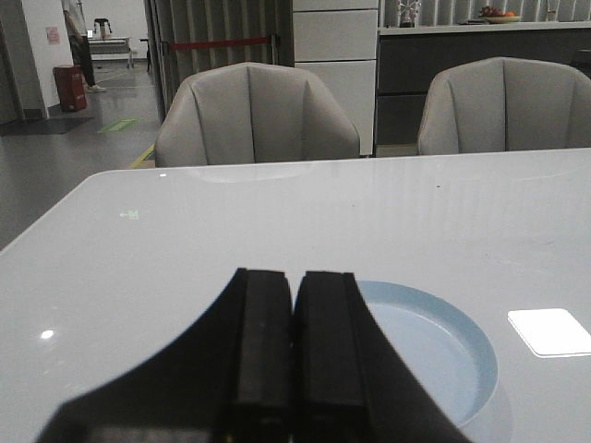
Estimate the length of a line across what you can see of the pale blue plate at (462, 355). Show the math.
Actual size ≈ 13.6 cm
Opposite edges: (391, 283), (487, 400)
Size in pixels = √((487 - 391)² + (400 - 283)²) = 151 px
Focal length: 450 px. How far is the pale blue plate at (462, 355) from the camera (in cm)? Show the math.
Depth = focal length · actual size / size in pixels = 450 · 13.6 / 151 = 40.5 cm
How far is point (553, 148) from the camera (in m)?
1.048
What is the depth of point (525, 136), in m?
1.071
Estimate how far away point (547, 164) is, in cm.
83.2
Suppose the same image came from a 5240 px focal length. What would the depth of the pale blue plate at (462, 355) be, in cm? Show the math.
Depth = focal length · actual size / size in pixels = 5240 · 13.6 / 151 = 471.9 cm
